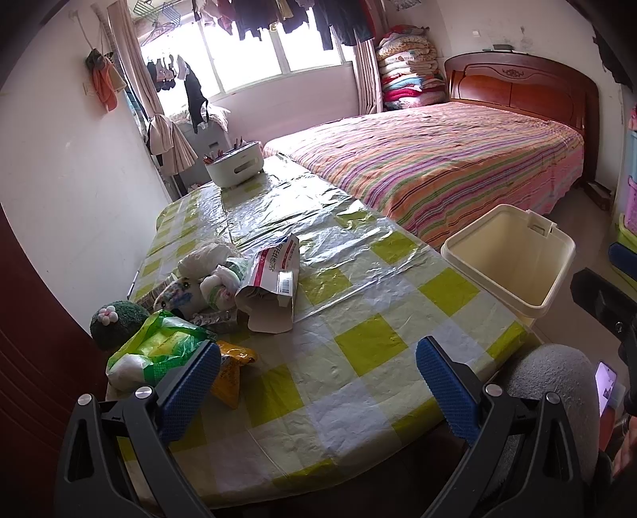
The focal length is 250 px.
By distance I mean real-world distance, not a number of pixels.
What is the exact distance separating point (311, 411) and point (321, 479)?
0.065 meters

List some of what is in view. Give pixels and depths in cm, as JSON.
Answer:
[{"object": "orange wrapper", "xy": [231, 368], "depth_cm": 20.0}, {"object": "green bag", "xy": [153, 351], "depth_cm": 20.7}, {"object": "torn carton", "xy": [273, 288], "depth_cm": 27.6}]

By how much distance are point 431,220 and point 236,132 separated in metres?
2.550

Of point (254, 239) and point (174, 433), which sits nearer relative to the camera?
point (174, 433)

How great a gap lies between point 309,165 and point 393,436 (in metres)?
0.845

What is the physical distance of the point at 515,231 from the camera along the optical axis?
1.096 feet

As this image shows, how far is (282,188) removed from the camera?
640mm

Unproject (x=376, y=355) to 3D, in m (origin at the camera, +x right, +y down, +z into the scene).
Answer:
(0.055, 0.081, 0.218)

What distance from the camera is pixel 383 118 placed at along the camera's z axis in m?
1.235

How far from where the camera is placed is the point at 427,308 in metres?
0.242

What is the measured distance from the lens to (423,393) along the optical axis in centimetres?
17.5

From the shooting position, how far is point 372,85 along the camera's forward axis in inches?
87.84

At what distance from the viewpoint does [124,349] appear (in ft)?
0.640

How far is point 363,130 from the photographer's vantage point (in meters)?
1.030

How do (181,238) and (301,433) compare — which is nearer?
(301,433)

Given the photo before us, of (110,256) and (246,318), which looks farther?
(110,256)

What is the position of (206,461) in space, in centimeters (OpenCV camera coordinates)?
(-10.7, 18.1, 16.0)

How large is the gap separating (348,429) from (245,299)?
182mm
